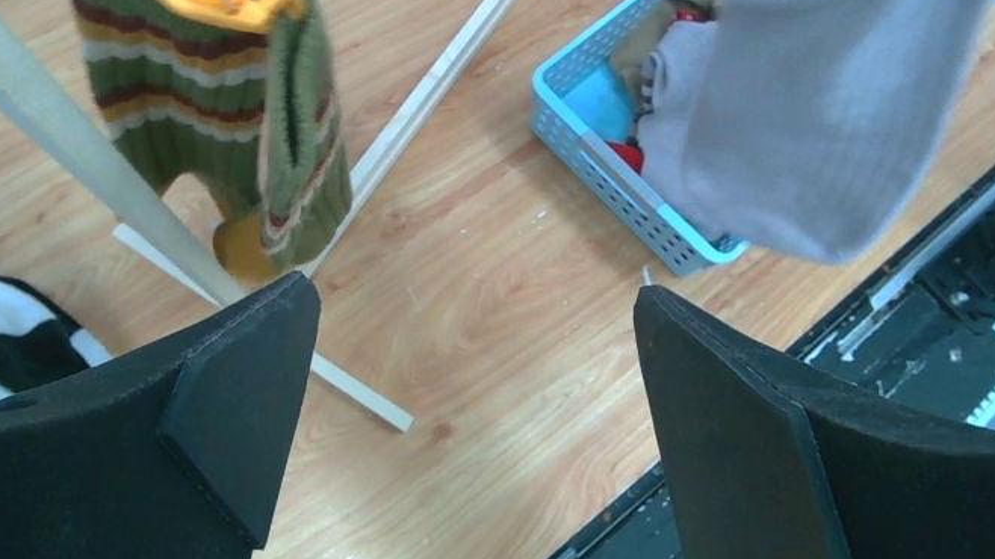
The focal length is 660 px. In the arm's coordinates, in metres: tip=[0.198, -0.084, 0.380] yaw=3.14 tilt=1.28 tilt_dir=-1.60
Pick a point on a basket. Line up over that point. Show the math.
Basket: at (567, 117)
Spot straight below the gripper: (428, 427)
Offset right in the picture ~ 0.096 m
Offset up in the picture ~ 0.225 m
Picture right, in the arm's axes = (cos(yaw), sin(yaw)) = (cos(3.14), sin(3.14)) = (-1.000, 0.002)
Picture up, in the arm's axes = (-sin(yaw), cos(yaw)) = (-0.002, -1.000)
Move = offset right * picture right + offset up * picture up = 0.096 * (-1.000, 0.002) + 0.225 * (-0.002, -1.000) = (-0.096, -0.225) m
New position = tip + move = (0.198, -0.084) + (-0.096, -0.225) = (0.102, -0.309) m
Distance to move = sqrt((-0.096)**2 + (-0.225)**2) = 0.245 m
Already lined up (within 0.02 m)? 0.245 >= 0.02, so no
